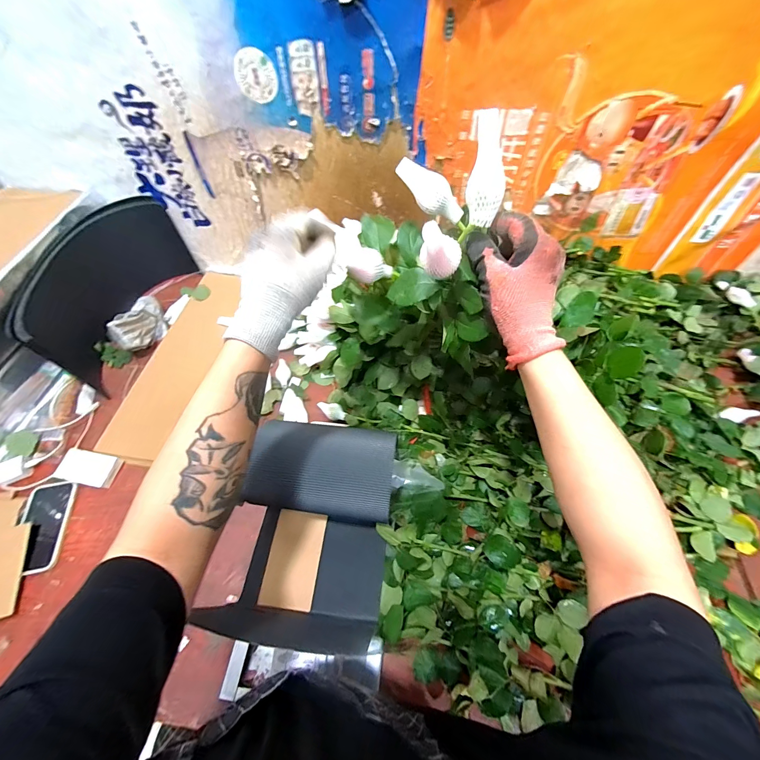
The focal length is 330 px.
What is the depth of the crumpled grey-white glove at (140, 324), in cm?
79.8
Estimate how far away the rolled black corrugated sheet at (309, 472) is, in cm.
47.5
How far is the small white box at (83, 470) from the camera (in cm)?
63.4
